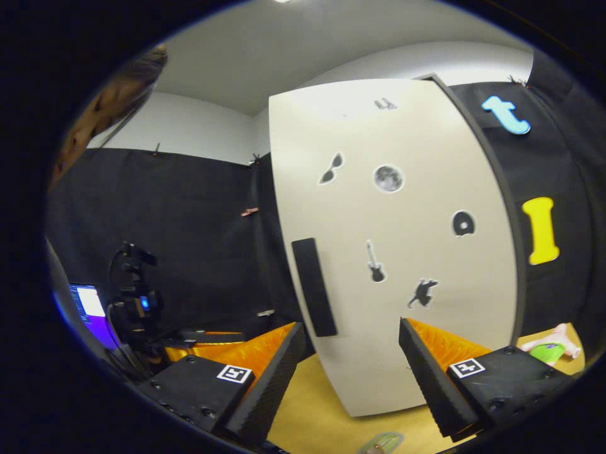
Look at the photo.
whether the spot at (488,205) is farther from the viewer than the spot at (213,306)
No
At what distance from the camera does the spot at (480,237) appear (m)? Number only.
0.24
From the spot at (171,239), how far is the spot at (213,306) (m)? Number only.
0.53
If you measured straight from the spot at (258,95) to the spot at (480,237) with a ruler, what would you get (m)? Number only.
2.19
